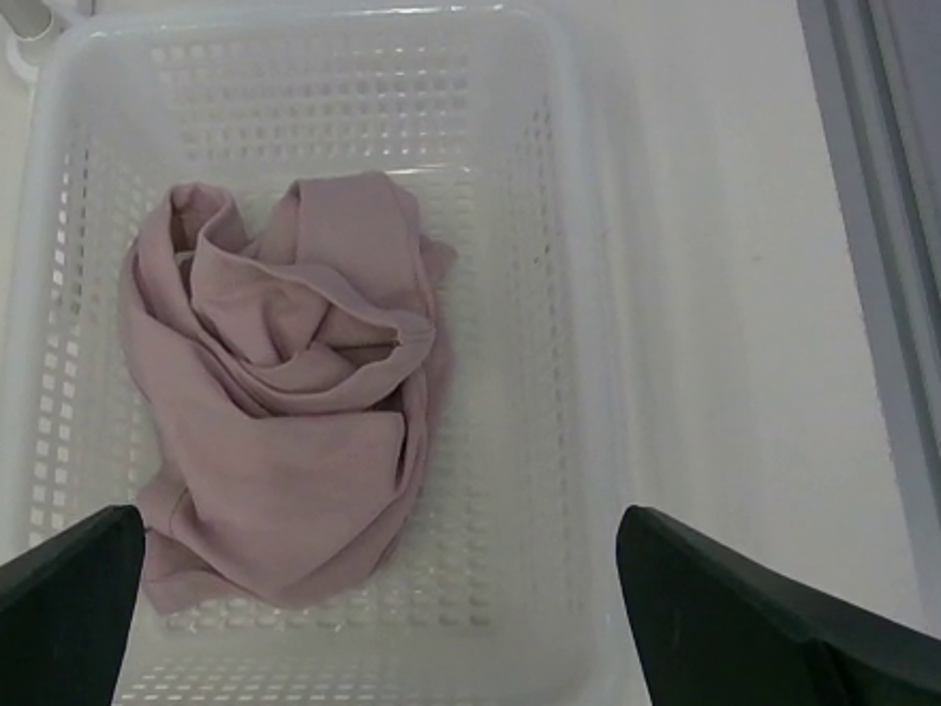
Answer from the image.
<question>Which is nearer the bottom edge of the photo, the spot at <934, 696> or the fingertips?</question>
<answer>The spot at <934, 696> is nearer the bottom of the photo than the fingertips.</answer>
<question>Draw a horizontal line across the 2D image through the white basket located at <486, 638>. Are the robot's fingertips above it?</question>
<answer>Yes.</answer>
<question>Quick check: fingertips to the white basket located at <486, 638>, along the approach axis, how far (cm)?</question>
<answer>That'd be 10.8 cm.</answer>
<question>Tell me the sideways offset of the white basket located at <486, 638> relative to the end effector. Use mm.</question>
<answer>53 mm right, roughly.</answer>
